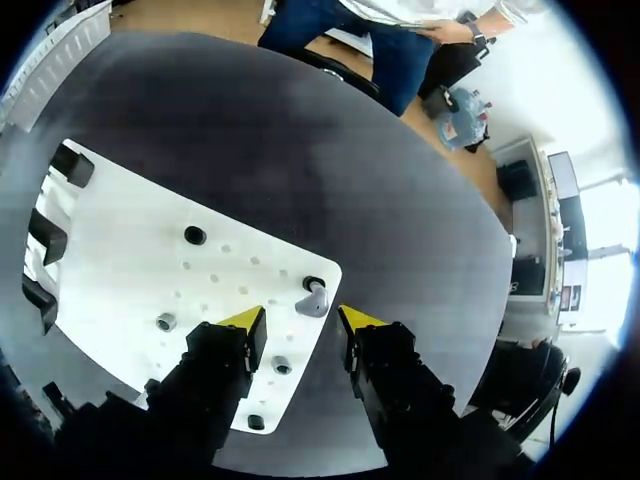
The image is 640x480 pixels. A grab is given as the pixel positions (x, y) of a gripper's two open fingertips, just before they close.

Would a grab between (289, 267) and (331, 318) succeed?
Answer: Yes

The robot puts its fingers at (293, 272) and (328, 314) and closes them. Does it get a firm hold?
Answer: Yes

